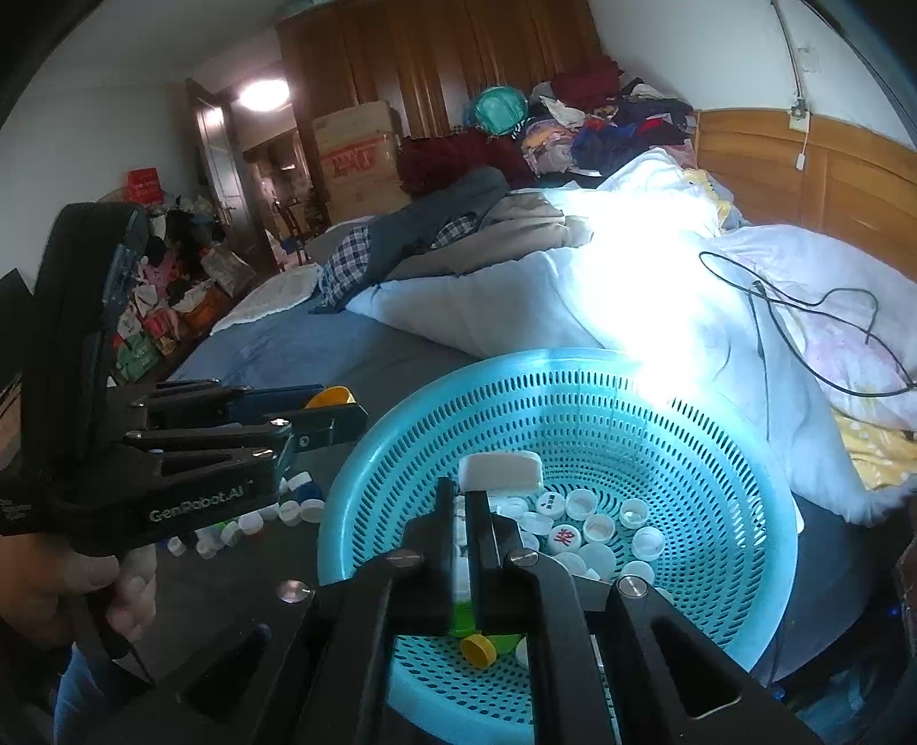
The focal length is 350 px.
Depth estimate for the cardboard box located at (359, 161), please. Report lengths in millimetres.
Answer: That's 1437 millimetres.
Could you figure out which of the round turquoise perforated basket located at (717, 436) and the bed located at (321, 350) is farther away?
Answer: The more distant is the bed.
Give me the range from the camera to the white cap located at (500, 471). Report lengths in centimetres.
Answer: 13.0 centimetres, roughly.
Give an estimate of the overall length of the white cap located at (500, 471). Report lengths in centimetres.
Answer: Maybe 3.2 centimetres.
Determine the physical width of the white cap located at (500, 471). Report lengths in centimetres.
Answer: It measures about 1.7 centimetres.
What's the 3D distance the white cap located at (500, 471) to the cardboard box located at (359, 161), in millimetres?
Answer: ~1844 millimetres
